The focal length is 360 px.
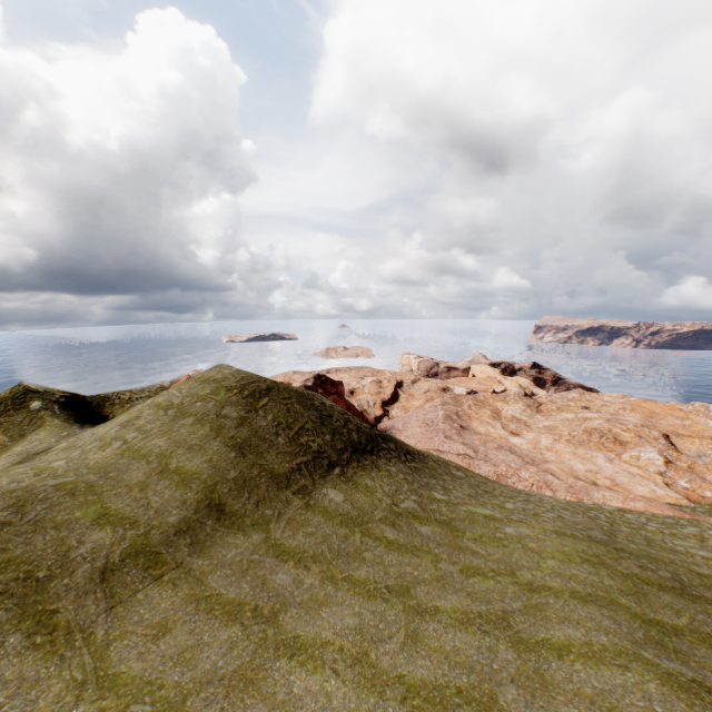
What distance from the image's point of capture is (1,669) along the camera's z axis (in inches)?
329

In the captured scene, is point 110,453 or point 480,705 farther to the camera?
point 110,453

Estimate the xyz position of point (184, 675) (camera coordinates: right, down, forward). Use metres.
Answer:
(-4.08, 7.59, 8.45)

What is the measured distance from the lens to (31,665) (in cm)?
852

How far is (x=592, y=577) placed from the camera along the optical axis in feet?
42.2

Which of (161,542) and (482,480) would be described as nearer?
(161,542)

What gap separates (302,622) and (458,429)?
116ft

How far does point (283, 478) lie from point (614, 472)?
1216 inches

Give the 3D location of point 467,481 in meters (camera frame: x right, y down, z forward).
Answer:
(8.43, 9.43, 26.83)

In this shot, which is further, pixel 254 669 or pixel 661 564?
pixel 661 564

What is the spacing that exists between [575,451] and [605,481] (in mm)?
5607

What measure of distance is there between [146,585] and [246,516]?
4099mm

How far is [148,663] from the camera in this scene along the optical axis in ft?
28.7

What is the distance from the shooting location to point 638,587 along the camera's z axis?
40.7 ft

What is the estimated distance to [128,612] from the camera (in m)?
10.3

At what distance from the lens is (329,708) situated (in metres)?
7.59

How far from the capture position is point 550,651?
906 centimetres

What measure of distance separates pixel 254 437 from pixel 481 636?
13304mm

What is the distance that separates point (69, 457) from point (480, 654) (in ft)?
64.6

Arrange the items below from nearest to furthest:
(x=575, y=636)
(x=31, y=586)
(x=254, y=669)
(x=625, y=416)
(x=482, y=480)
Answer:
(x=254, y=669), (x=575, y=636), (x=31, y=586), (x=482, y=480), (x=625, y=416)

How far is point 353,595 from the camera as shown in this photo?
11414 mm

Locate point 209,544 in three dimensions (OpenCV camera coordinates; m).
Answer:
(-5.50, 7.09, 13.39)

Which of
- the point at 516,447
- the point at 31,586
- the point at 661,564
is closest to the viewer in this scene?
the point at 31,586
